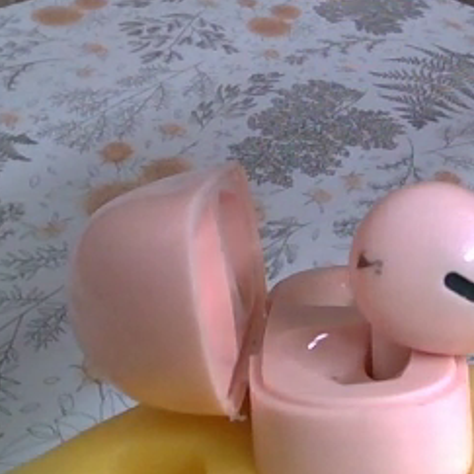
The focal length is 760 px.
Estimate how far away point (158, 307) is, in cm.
6.3
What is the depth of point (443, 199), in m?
0.069
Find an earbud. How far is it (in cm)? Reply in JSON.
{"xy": [439, 264], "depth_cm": 6.6}
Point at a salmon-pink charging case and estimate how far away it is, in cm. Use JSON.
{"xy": [361, 457], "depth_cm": 6.1}
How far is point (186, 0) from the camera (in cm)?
70.9
